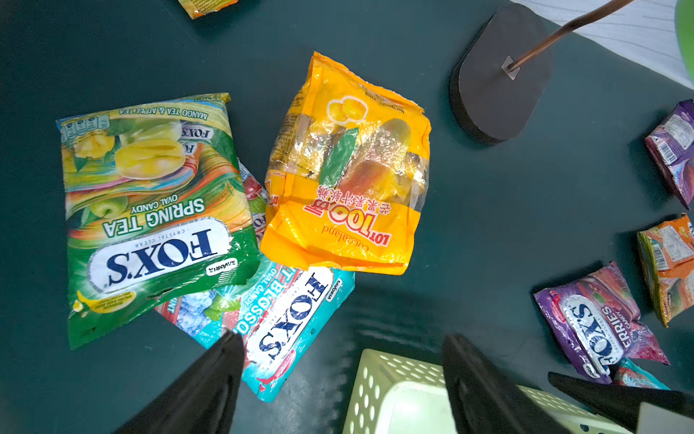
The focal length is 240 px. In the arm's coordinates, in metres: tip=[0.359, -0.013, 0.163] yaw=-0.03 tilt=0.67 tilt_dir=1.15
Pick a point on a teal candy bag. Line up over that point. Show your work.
Teal candy bag: at (289, 319)
Where the gripper would land: (301, 292)
Error right in the picture ≈ -0.010 m
Error up in the picture ≈ -0.022 m
Picture right, in the arm's axes = (cos(yaw), sin(yaw)) = (cos(-0.03), sin(-0.03)) = (1.000, -0.030)
Picture up, in the arm's axes = (-sin(yaw), cos(yaw)) = (0.030, 1.000)
Move = error right * picture right + error up * picture up = -0.010 * (1.000, -0.030) + (-0.022) * (0.030, 1.000) = (-0.011, -0.022) m
New position = tip + move = (0.359, -0.013) + (-0.011, -0.022) = (0.348, -0.035) m
Length of the move = sqrt((-0.011)^2 + (-0.022)^2) = 0.025 m
Lined up before the move (within 0.02 m)? 0.025 >= 0.02, so no
